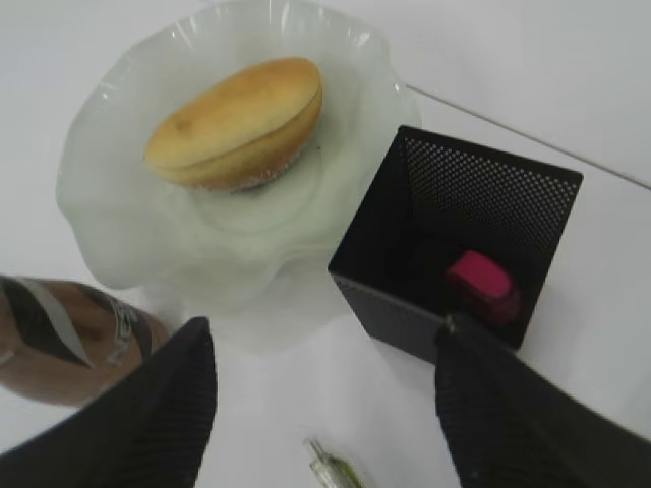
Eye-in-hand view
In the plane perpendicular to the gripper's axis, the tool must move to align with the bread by 0.045 m left and 0.001 m up.
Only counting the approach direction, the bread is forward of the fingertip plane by 0.189 m.
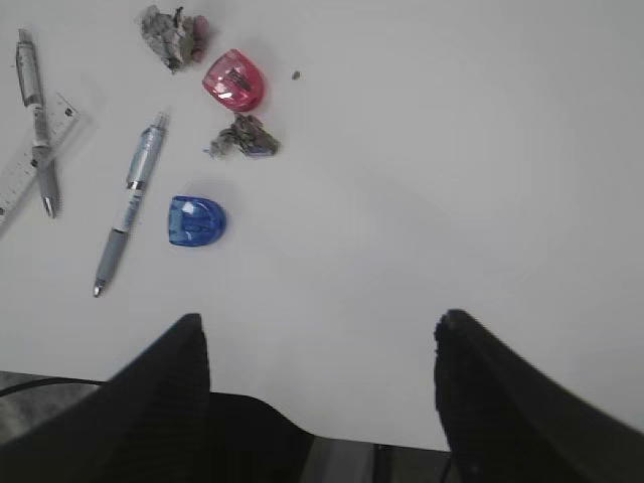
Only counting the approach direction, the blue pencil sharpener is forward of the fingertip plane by 0.231 m.
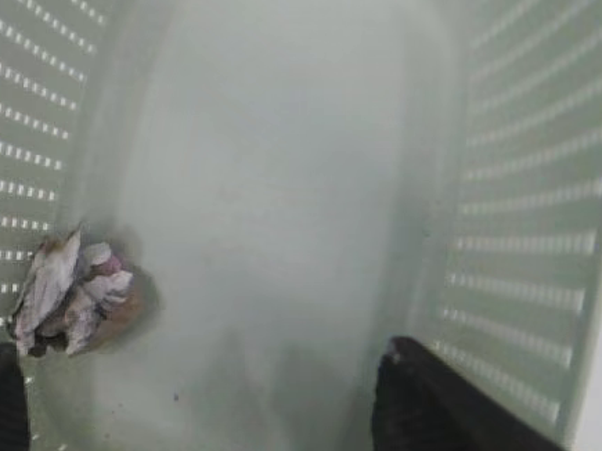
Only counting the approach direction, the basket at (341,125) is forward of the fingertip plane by 0.120 m.
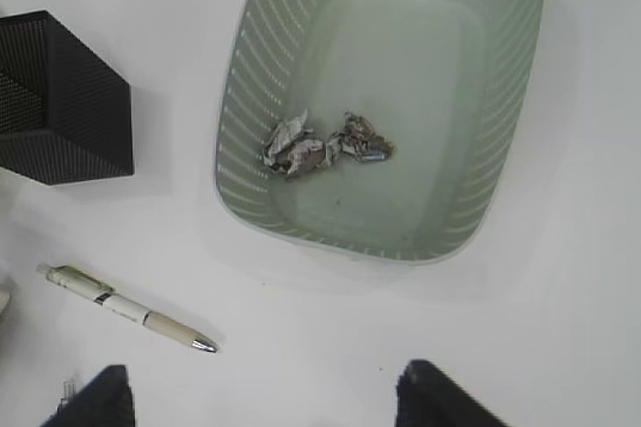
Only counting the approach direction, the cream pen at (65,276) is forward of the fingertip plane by 0.287 m.
